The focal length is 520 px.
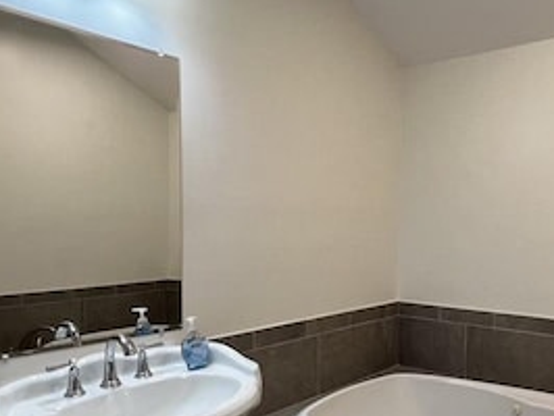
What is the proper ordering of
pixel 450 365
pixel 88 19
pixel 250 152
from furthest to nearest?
pixel 450 365 > pixel 250 152 > pixel 88 19

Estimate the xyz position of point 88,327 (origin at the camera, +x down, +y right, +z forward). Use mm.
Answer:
(370, -530, 1673)

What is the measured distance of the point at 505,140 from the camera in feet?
7.36

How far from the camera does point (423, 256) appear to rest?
2538mm

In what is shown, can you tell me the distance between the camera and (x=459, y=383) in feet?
7.26

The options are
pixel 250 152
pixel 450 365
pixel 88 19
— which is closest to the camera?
pixel 88 19

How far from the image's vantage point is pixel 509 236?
2211 mm

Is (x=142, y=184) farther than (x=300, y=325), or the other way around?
(x=300, y=325)

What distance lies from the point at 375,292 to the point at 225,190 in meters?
1.00

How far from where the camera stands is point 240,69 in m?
2.01

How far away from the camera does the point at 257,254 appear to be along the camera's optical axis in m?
2.06

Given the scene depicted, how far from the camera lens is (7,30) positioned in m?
1.55

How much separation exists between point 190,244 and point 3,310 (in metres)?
0.56

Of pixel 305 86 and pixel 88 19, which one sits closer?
pixel 88 19

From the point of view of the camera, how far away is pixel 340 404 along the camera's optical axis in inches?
82.5

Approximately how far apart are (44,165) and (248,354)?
0.92 m

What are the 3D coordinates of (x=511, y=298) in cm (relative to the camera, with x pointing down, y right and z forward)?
(42, 108, 219)

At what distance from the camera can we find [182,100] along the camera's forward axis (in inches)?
73.4

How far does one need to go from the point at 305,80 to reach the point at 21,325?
4.40 ft

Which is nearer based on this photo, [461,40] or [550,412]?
[550,412]

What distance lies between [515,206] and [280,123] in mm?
1089

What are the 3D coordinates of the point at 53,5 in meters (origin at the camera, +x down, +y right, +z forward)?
(-0.52, -0.56, 1.62)

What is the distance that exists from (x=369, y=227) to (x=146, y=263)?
1.12 meters
